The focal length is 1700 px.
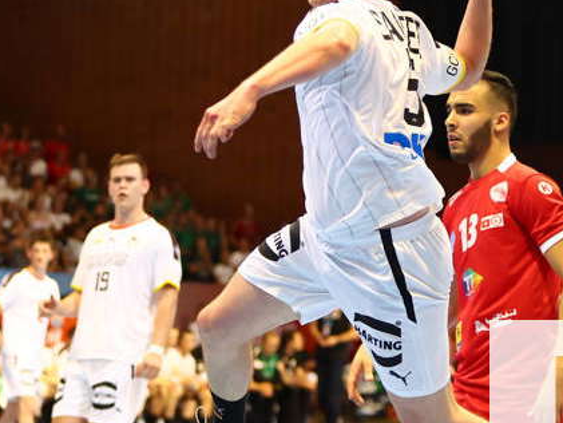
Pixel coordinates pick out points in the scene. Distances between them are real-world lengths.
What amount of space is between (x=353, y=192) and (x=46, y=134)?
83.1ft

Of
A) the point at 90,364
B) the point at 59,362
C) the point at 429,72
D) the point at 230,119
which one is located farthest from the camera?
the point at 59,362

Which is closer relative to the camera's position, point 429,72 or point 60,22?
point 429,72

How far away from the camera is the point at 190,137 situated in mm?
29462

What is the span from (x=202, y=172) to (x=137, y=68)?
219cm

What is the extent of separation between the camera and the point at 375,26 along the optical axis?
501 cm

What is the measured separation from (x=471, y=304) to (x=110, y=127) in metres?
24.2

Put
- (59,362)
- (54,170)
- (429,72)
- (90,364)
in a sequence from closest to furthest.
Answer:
(429,72)
(90,364)
(59,362)
(54,170)

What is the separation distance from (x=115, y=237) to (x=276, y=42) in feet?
63.8

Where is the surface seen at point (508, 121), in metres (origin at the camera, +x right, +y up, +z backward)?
(0.81, 0.32, -6.08)

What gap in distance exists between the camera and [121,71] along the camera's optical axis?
29911 mm

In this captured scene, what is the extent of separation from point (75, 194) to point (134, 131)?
11.3 ft

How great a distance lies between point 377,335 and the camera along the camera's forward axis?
516cm

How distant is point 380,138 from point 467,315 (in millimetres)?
1101

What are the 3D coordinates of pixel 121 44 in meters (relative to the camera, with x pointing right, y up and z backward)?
(-2.78, 2.89, -29.93)

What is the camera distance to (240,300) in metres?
5.39

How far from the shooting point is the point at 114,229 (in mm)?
9814

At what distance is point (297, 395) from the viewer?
2062 cm

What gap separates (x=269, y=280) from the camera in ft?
17.6

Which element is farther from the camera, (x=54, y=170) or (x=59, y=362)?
(x=54, y=170)

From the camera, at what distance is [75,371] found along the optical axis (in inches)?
375

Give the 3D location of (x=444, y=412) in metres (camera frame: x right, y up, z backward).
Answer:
(0.50, -0.62, -5.24)

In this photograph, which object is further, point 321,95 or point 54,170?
point 54,170
